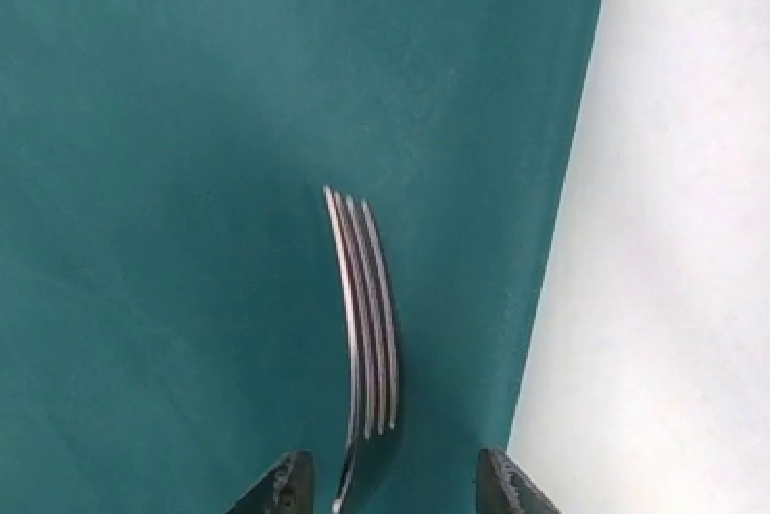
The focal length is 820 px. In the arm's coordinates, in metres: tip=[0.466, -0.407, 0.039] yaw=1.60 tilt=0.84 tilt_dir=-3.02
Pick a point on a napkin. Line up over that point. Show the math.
Napkin: pixel (40, 281)
Where the gripper would land: (404, 451)
Error right in the picture ≈ -0.079 m
Error up in the picture ≈ 0.037 m
Picture right, in the arm's axes = (cos(yaw), sin(yaw)) = (cos(1.60), sin(1.60)) = (-0.029, 1.000)
Picture up, in the arm's axes = (-sin(yaw), cos(yaw)) = (-1.000, -0.029)
Move = error right * picture right + error up * picture up = -0.079 * (-0.029, 1.000) + 0.037 * (-1.000, -0.029) = (-0.035, -0.080) m
Target = tip + move = (0.466, -0.407) + (-0.035, -0.080) = (0.431, -0.487) m
Distance to move = sqrt((-0.035)^2 + (-0.080)^2) = 0.087 m
Lined up to begin with (within 0.02 m)? 0.087 >= 0.02, so no
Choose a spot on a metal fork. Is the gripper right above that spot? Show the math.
Metal fork: pixel (366, 316)
Where the gripper would land: (404, 451)
Error right in the picture ≈ -0.007 m
Error up in the picture ≈ 0.028 m
Picture right, in the arm's axes = (cos(yaw), sin(yaw)) = (cos(1.60), sin(1.60)) = (-0.029, 1.000)
Picture up, in the arm's axes = (-sin(yaw), cos(yaw)) = (-1.000, -0.029)
Move = error right * picture right + error up * picture up = -0.007 * (-0.029, 1.000) + 0.028 * (-1.000, -0.029) = (-0.028, -0.008) m
Target = tip + move = (0.466, -0.407) + (-0.028, -0.008) = (0.438, -0.415) m
Distance to move = sqrt((-0.028)^2 + (-0.008)^2) = 0.029 m
Lined up (within 0.02 m)? 0.029 >= 0.02, so no
